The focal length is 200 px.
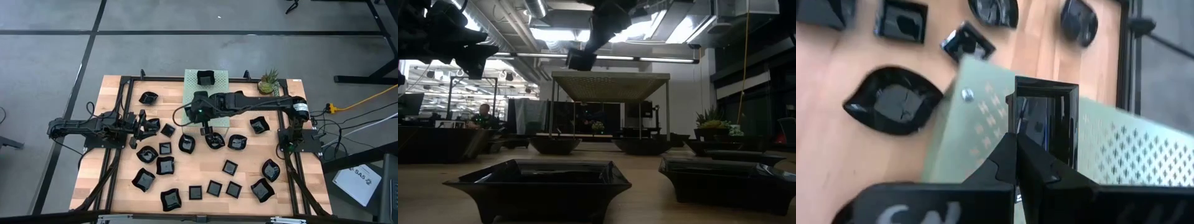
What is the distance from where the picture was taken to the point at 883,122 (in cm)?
24.7

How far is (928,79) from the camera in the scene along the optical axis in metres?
0.268

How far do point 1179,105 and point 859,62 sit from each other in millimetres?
2438

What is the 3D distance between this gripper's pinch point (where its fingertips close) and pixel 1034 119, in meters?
0.027

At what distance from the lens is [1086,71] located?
0.394 m

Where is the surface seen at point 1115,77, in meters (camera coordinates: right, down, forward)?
(0.251, -0.074, 0.420)

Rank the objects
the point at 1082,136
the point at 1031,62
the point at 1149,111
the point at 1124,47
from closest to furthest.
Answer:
the point at 1082,136, the point at 1031,62, the point at 1124,47, the point at 1149,111

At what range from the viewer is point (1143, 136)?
20.4cm

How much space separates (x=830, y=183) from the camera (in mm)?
232

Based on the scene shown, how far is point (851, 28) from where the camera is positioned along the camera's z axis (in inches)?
10.27

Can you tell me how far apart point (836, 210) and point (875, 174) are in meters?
0.053

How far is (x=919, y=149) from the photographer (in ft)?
0.890

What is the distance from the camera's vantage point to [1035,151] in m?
0.082

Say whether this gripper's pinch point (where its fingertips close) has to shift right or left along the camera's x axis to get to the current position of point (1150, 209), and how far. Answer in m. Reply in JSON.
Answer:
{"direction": "right", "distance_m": 0.017}

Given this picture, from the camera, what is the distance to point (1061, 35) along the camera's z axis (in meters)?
0.385

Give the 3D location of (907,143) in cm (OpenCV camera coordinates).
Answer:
(-11.6, 4.1, 26.7)

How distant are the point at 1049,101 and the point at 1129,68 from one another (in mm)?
381

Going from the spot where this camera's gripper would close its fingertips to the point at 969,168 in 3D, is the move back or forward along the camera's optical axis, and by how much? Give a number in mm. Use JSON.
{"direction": "forward", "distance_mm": 31}

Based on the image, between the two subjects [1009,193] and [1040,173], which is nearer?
[1009,193]

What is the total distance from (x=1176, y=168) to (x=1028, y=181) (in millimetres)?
227

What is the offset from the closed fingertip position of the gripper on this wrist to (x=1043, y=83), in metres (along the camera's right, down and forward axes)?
(0.019, -0.036, 0.013)

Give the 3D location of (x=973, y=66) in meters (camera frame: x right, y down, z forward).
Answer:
(-0.016, -0.034, 0.153)

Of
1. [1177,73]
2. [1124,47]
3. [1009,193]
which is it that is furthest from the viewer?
[1177,73]

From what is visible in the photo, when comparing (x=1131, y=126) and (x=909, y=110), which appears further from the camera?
(x=909, y=110)

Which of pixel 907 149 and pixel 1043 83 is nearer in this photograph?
pixel 1043 83

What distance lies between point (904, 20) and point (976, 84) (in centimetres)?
19.7

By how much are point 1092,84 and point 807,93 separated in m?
0.443
